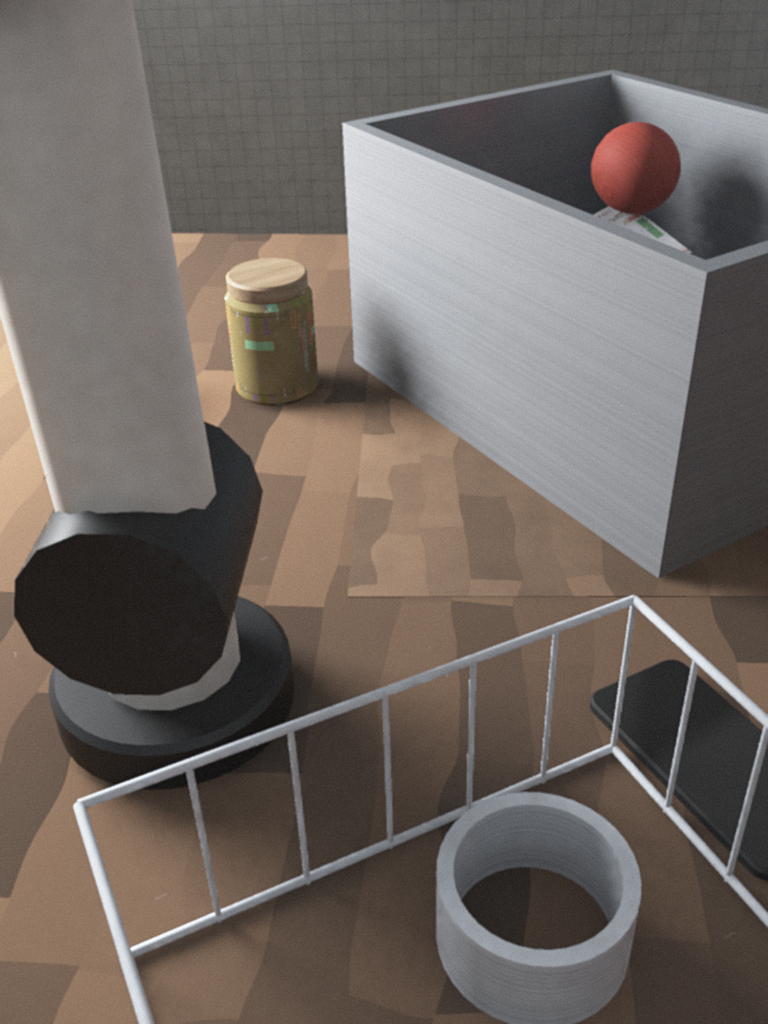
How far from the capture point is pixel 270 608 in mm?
698

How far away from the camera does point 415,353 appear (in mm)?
889

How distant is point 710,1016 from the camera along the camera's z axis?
461mm

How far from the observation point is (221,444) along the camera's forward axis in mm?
575

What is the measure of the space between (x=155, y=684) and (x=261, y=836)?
98 millimetres

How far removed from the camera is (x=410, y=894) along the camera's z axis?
51.6 centimetres

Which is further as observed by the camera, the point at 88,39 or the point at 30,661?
the point at 30,661

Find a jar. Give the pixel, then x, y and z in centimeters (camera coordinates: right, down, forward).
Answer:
(272, 331), at (-9.4, -15.2, 87.8)

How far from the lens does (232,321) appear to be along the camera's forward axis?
2.918 ft

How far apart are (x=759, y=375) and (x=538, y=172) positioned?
1.348 feet

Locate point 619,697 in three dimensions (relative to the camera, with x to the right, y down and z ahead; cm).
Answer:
(12.7, 10.0, 56.2)

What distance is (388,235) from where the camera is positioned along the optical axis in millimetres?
862

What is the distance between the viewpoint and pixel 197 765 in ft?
1.45

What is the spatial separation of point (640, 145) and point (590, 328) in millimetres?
256

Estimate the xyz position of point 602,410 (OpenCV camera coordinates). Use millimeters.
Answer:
(148, -69, 703)

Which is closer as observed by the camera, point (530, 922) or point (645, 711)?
point (530, 922)

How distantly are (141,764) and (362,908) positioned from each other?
0.14 m

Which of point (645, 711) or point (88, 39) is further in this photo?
point (645, 711)
